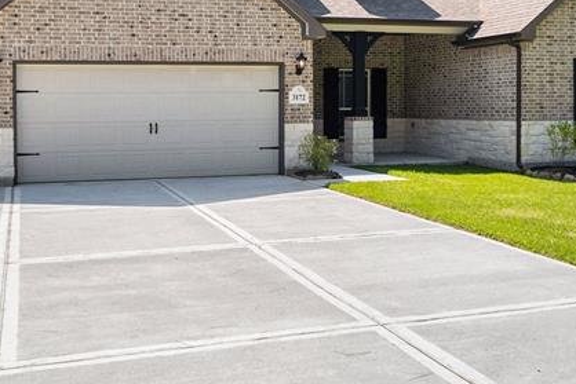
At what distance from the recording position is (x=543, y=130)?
1627 cm

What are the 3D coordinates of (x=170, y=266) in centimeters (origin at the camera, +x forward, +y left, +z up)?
(758, 121, -74)

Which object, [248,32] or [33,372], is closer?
[33,372]

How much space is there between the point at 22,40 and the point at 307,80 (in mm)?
5715

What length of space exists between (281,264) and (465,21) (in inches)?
457

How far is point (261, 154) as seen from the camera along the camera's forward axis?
15179 millimetres

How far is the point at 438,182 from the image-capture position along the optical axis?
45.7ft

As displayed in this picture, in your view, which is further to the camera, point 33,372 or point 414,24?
point 414,24

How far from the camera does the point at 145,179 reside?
14.3m

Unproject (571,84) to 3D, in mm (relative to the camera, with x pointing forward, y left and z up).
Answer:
(16391, -6429, 2468)

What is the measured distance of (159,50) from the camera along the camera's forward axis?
13.9 meters

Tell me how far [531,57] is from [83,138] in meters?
9.75

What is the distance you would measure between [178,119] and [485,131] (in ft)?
24.0

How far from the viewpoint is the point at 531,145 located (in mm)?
16183

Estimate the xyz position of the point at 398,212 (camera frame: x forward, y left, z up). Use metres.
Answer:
(10.75, -1.62, -0.27)

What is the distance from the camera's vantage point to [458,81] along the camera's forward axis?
59.2ft

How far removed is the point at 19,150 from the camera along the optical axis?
13.6 meters

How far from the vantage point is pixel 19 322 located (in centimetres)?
580

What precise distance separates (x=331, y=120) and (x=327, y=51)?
183cm

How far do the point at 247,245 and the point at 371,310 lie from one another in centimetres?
274
